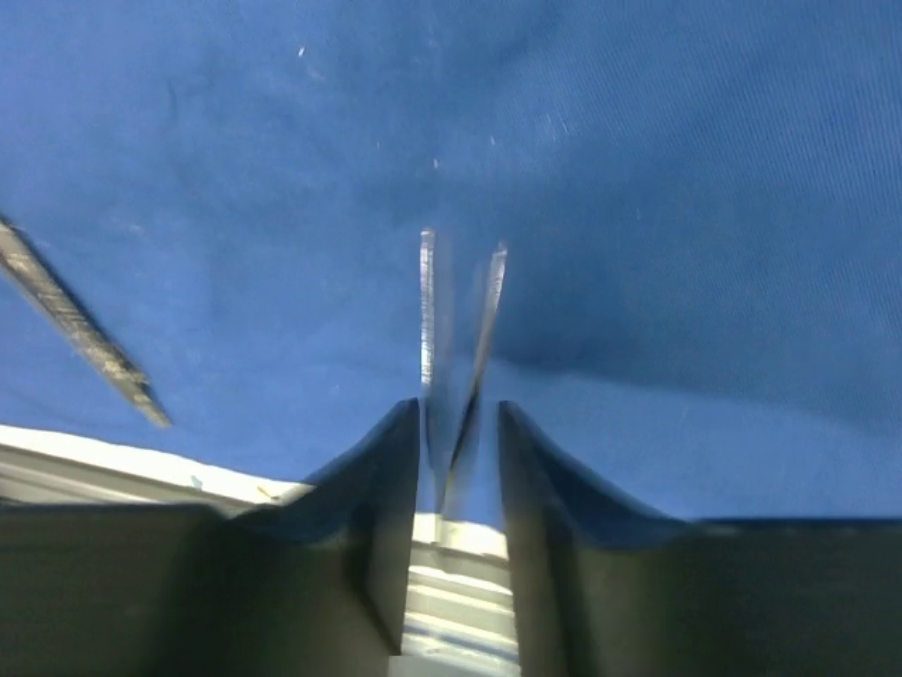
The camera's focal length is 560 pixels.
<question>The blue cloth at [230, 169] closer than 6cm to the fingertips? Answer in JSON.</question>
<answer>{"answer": false}</answer>
